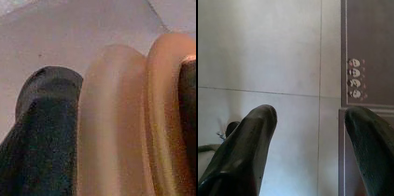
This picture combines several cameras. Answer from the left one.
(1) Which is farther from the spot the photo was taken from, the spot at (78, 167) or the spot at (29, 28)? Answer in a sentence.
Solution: Comparing the spot at (29, 28) and the spot at (78, 167), the more distant object is the spot at (29, 28).
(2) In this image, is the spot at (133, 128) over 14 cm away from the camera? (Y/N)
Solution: N
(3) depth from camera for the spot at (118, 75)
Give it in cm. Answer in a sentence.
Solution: The spot at (118, 75) appears at a camera distance of 8.4 cm.
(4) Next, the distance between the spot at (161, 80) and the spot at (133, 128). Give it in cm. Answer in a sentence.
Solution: The distance of the spot at (161, 80) from the spot at (133, 128) is about 1.6 cm.
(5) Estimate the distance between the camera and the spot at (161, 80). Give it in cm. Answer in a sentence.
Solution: In this image, the depth of the spot at (161, 80) is roughly 8.4 cm.
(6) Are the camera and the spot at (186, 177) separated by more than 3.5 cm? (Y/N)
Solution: Y
